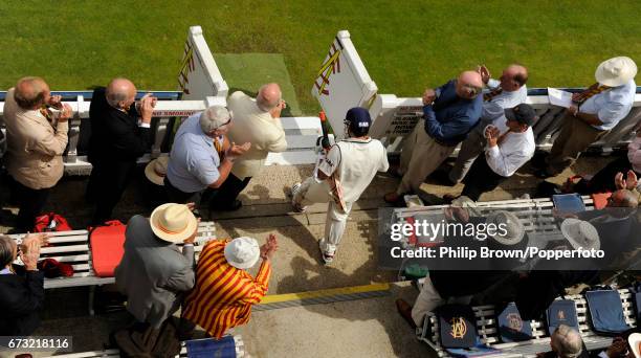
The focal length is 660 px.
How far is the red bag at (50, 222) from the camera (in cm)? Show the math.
Opposite edges: (33, 228), (71, 227)
Physical size: about 34.9 cm
Size in pixels = sqrt((71 - 33)^2 + (228 - 227)^2) = 38 px
Distance = focal length * physical size / size in pixels = 660 * 34.9 / 38 = 606.2 cm
